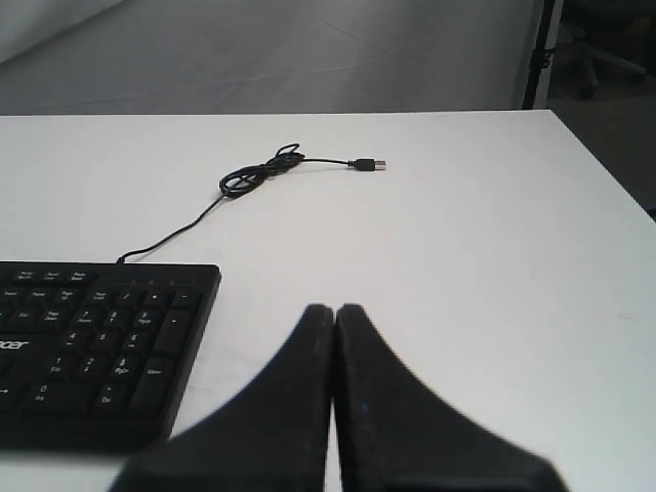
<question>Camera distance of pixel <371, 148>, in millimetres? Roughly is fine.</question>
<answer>549 millimeters</answer>
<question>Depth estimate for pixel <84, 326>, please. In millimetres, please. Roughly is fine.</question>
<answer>287 millimeters</answer>
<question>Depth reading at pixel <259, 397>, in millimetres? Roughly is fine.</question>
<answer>75 millimeters</answer>
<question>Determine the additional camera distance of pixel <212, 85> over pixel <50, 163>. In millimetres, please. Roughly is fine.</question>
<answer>553 millimeters</answer>
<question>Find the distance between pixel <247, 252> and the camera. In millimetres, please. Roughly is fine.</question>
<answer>397 millimeters</answer>
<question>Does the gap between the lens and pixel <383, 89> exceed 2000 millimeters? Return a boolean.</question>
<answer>false</answer>
